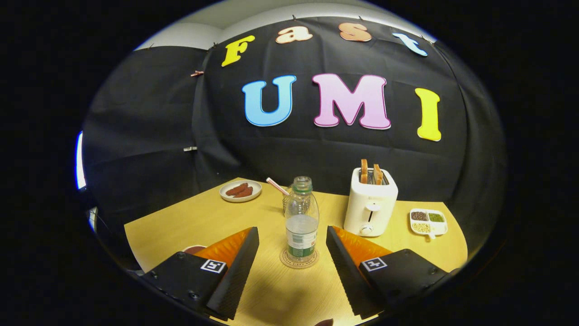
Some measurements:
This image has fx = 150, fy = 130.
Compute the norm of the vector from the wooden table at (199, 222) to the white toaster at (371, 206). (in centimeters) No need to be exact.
about 53 centimeters
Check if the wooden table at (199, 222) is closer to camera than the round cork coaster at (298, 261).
no
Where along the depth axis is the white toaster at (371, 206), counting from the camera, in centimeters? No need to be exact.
about 29 centimeters
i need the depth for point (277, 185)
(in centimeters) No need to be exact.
about 45 centimeters
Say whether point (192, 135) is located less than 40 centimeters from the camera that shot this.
no
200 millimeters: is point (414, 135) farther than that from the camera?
yes
